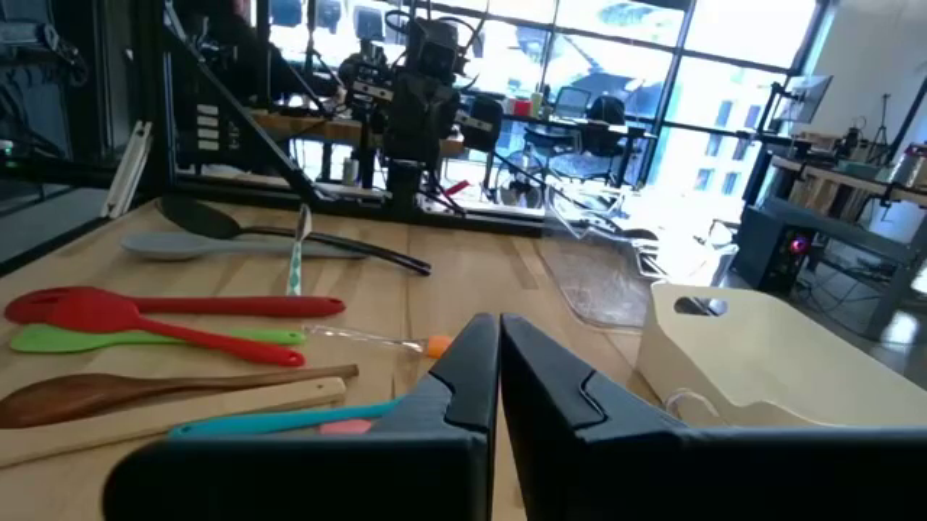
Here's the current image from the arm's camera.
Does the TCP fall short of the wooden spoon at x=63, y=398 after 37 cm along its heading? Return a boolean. False
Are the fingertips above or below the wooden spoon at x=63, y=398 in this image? Above
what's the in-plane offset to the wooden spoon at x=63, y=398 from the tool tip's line Left 26.1 cm / down 13.1 cm
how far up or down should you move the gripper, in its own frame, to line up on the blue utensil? Down 15.7 cm
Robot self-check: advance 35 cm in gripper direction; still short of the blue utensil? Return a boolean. False
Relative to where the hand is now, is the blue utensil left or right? Left
